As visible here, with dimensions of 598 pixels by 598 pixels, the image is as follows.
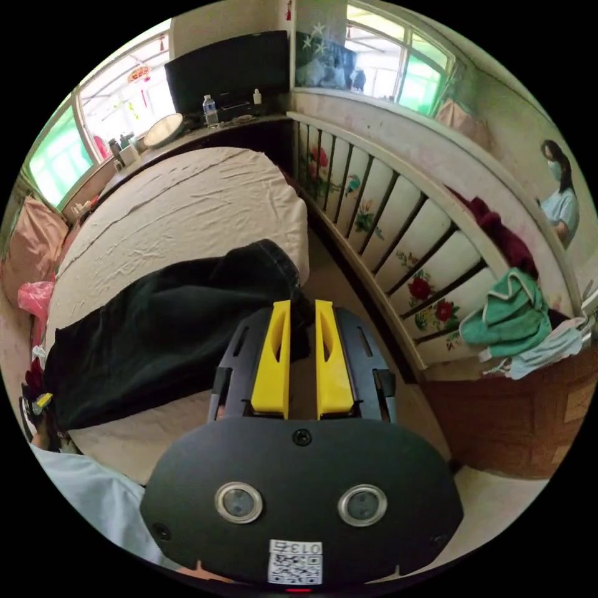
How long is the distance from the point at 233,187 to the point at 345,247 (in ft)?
2.383

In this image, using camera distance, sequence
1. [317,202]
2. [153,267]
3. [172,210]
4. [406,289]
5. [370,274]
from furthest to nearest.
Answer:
[317,202], [370,274], [406,289], [172,210], [153,267]

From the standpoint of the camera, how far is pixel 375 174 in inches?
21.42

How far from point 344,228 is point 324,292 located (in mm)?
460

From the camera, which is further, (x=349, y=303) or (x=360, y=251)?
(x=349, y=303)

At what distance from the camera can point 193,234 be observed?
36.2 cm

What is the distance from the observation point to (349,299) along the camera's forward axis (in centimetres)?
120.0

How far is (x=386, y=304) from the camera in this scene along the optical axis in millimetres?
837

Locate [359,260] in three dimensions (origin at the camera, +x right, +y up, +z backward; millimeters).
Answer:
(323, 245, -922)

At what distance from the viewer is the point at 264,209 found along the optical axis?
1.277 ft

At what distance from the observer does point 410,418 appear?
36.65 inches

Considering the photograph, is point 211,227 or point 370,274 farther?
point 370,274

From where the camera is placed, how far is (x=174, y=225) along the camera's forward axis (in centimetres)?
37.9

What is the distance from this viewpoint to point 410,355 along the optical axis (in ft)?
2.610

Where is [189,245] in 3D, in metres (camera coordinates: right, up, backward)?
(-0.264, 0.139, -0.350)

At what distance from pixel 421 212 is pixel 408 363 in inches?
33.29

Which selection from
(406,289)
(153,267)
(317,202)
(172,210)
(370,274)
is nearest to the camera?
(153,267)

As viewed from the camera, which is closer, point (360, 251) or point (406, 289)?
point (406, 289)

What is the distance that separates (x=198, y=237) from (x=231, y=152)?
1.769 ft

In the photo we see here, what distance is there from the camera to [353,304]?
3.877ft

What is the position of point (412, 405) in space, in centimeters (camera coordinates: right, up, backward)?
(79.3, -72.0, -96.3)

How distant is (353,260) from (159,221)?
94.4cm

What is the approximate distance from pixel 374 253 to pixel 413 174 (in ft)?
1.418
